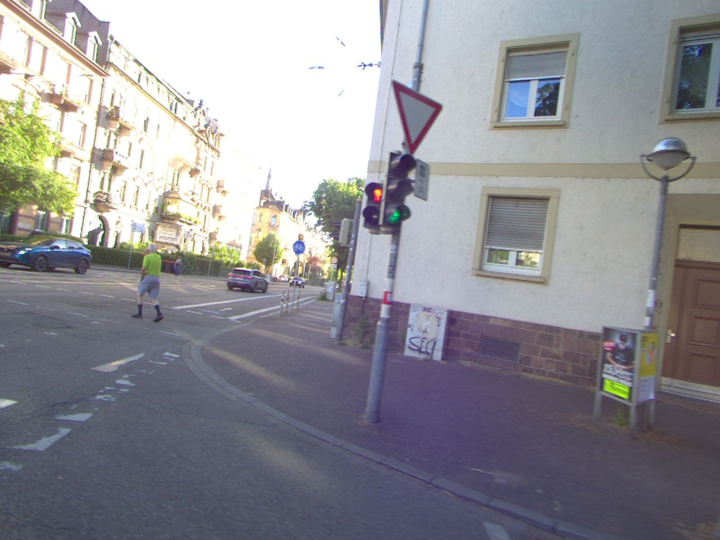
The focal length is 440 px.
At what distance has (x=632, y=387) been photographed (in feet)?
17.9

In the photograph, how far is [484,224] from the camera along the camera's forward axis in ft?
30.2

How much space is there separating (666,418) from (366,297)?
19.3 feet

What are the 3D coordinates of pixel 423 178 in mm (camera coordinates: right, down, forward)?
(736, -1012, 5155)

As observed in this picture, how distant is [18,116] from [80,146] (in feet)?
38.4

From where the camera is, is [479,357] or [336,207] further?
[336,207]

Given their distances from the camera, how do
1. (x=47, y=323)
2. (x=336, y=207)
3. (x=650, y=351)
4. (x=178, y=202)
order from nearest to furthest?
(x=650, y=351) → (x=47, y=323) → (x=336, y=207) → (x=178, y=202)

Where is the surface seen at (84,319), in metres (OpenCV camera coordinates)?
(-5.83, 1.01, 9.51)

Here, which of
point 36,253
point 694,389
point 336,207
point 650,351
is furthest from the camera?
point 336,207

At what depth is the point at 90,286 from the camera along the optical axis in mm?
17676

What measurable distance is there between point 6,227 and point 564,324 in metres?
37.3

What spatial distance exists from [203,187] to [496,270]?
192 ft

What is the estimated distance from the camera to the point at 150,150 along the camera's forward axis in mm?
47850

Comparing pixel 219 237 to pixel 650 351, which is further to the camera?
pixel 219 237

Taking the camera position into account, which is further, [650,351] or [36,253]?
[36,253]

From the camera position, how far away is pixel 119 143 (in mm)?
42309

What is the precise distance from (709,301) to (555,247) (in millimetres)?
2801

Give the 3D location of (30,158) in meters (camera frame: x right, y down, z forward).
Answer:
(-19.06, -6.19, 26.30)

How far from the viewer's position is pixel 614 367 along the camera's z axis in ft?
18.9

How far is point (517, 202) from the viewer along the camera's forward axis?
9.13 metres

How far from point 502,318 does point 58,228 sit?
3876 cm

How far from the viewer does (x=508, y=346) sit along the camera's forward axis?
28.7ft

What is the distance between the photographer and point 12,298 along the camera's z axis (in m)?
10.6
